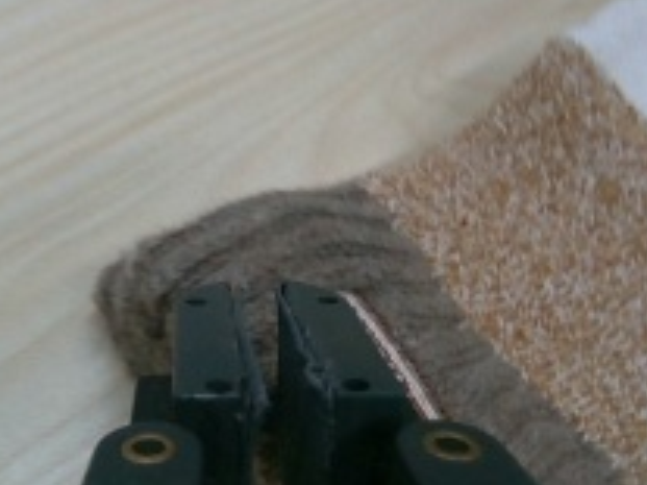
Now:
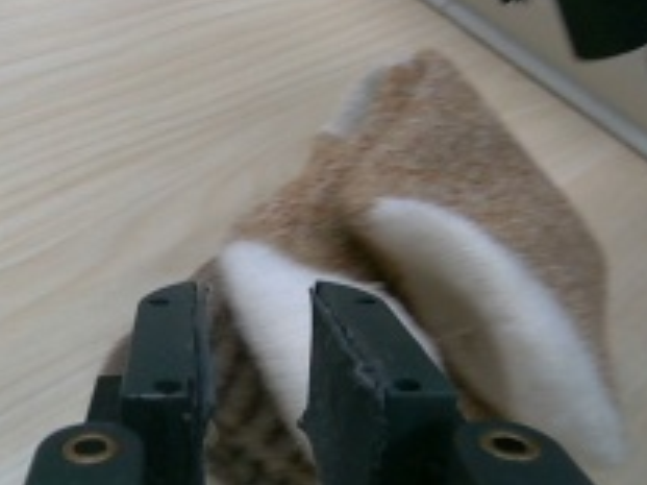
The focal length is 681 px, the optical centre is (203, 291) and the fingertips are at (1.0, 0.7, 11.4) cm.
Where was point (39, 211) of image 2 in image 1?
[109, 157]
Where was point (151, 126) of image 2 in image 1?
[242, 36]
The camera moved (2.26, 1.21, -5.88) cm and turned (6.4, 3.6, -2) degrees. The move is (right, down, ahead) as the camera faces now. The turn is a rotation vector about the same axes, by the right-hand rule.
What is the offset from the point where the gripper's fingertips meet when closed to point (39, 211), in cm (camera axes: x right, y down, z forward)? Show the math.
Match in image 1: (109, 157)
Lens distortion: small
Corrected for the turn = (109, 157) rotated by (-6.4, -3.6, 2) degrees = (70, 230)
Parallax in x = 70 - 39 = 31 px
Pixels from centre = 70 - 203 = -133 px
Depth = (focal length * move right - pixels from centre * move ahead) / parallax = (681 * 2.26 - (-133) * (-5.88)) / 31 = (1539.06 - 782.04) / 31 = 757.02 / 31 = 24.4 cm
Right of the camera = (x - centre x) * depth / focal length = (39 - 203) * 24.4 / 681 = -5.9 cm
Down from the camera = (y - centre y) * depth / focal length = (211 - 291) * 24.4 / 681 = -2.9 cm
Offset = (right, down, depth) - fingertips = (-5.9, -2.9, 24.4) - (1.0, 0.7, 11.4) = (-6.9, -3.6, 13.0) cm
Is that point where the fingertips would close? no
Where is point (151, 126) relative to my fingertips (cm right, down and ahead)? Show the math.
Match in image 1: (242, 36)
Lens distortion: small
Corrected for the turn = (242, 36) rotated by (-6.4, -3.6, 2) degrees = (206, 121)
Parallax in x = 206 - 151 = 55 px
Pixels from centre = 206 - 203 = 3 px
Depth = (focal length * move right - pixels from centre * move ahead) / parallax = (681 * 2.26 - 3 * (-5.88)) / 55 = (1539.06 - (-17.64)) / 55 = 1556.7 / 55 = 28.3 cm
Right of the camera = (x - centre x) * depth / focal length = (151 - 203) * 28.3 / 681 = -2.2 cm
Down from the camera = (y - centre y) * depth / focal length = (126 - 291) * 28.3 / 681 = -6.9 cm
Offset = (right, down, depth) - fingertips = (-2.2, -6.9, 28.3) - (1.0, 0.7, 11.4) = (-3.2, -7.6, 16.9) cm
Is that point where the fingertips would close? no
